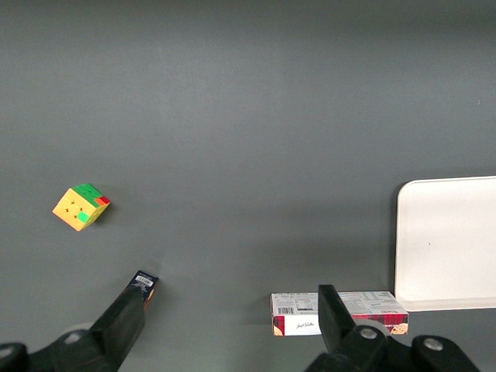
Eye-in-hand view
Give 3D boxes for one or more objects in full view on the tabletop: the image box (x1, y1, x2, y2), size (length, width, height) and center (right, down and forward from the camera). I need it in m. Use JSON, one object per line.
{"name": "yellow green puzzle cube", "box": [53, 184, 110, 231], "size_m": [0.067, 0.066, 0.058], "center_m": [-0.293, 0.036, 0.544]}

